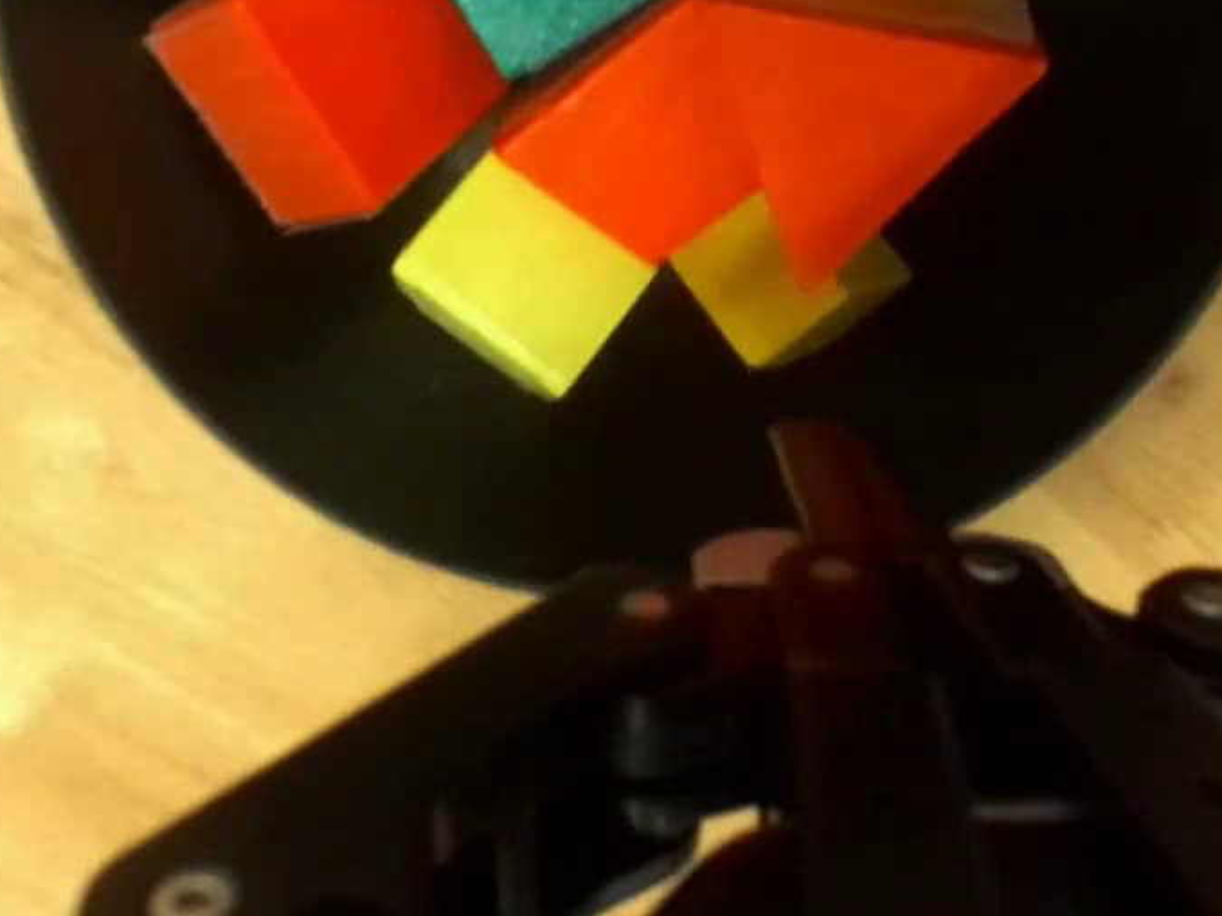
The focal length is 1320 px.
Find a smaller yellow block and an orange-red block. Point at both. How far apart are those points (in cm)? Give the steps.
Smaller yellow block: pixel (513, 274), depth ≈ 20.7 cm
Orange-red block: pixel (339, 80), depth ≈ 19.2 cm
Offset in the image plane ≈ 3.6 cm
Depth offset = 20.7 - 19.2 = 1.5 cm
Straight-line distance = sqrt(offset in the image plane^2 + depth offset^2) = sqrt(3.6^2 + 1.5^2) = 3.9 cm
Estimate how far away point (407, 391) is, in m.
0.218
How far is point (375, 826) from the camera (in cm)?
9.1
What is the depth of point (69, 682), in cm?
28.5
